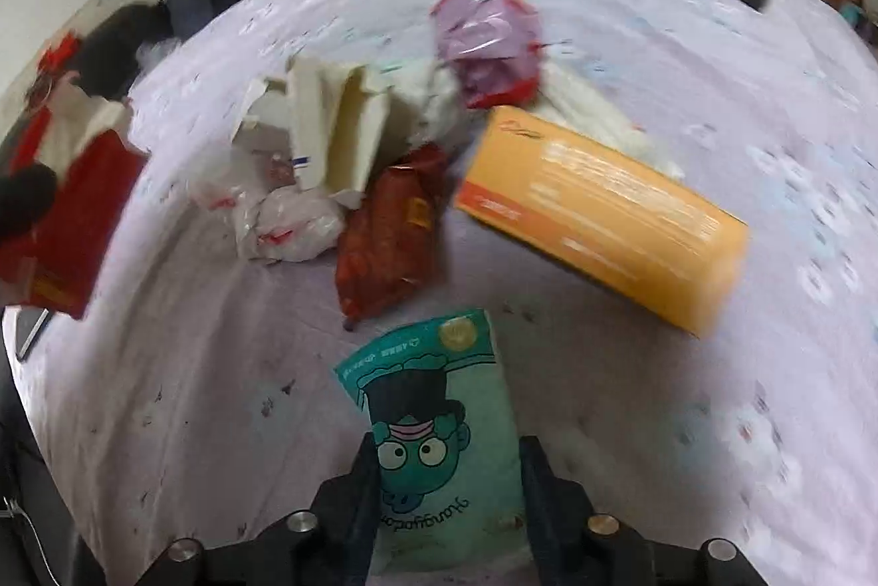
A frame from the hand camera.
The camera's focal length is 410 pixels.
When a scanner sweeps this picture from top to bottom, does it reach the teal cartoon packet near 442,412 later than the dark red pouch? yes
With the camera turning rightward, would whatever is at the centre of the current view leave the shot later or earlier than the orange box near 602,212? earlier
